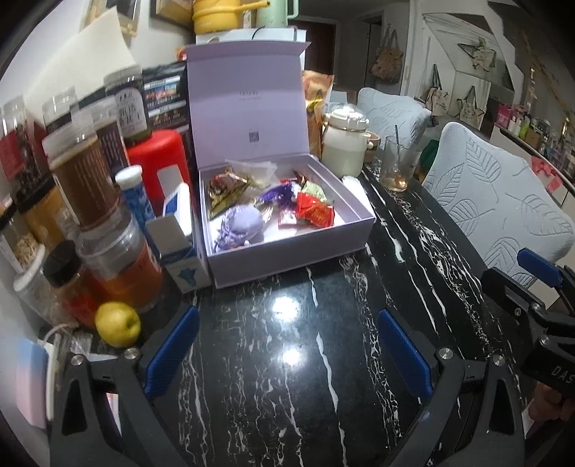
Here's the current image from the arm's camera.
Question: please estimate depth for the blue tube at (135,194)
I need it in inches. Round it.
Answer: About 8 inches.

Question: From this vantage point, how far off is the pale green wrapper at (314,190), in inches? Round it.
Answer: About 15 inches.

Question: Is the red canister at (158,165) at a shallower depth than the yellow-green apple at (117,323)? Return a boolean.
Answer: False

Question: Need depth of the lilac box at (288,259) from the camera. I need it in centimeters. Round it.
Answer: About 27 centimeters.

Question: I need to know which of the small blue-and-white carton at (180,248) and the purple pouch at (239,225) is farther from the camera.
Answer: The purple pouch.

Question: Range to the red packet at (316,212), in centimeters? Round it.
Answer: About 33 centimeters.

